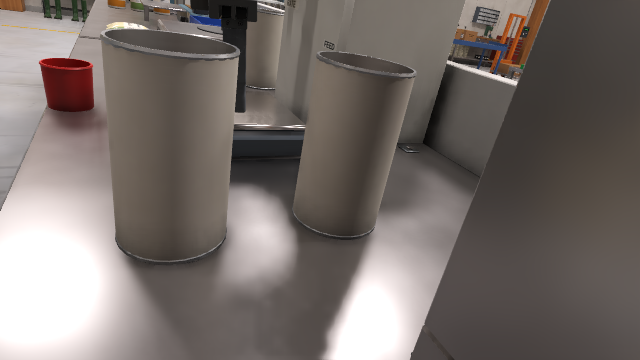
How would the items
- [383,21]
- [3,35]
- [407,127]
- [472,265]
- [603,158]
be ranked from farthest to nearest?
[3,35], [407,127], [383,21], [472,265], [603,158]

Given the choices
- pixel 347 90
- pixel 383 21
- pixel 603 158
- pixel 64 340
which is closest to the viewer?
pixel 603 158

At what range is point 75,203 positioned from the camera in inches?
15.33

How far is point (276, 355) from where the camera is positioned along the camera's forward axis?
26.8 centimetres

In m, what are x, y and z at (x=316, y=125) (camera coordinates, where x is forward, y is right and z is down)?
(0.376, -0.003, -0.054)

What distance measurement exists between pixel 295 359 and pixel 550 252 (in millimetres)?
187

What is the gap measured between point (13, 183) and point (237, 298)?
0.289 m

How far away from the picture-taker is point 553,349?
0.152m

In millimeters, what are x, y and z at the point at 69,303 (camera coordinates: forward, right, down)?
(278, -183, 90)

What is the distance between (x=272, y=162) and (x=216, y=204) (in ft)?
0.770

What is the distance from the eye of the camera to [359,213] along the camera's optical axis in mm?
402

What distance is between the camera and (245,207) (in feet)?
1.436

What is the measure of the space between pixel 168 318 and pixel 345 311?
0.454ft

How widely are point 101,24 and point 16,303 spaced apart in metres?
1.486

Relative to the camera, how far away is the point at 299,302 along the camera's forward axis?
0.318 meters

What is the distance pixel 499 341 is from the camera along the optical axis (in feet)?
0.573

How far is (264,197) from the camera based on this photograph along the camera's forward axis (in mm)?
466

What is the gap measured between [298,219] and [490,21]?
1298.2 cm

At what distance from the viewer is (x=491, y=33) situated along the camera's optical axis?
1142.0 cm

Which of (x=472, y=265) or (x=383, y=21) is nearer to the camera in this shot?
(x=472, y=265)

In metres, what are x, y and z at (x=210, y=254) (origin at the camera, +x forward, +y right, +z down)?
(0.353, -0.102, 0.069)

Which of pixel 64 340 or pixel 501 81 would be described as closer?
pixel 64 340

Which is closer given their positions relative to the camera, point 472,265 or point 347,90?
point 472,265
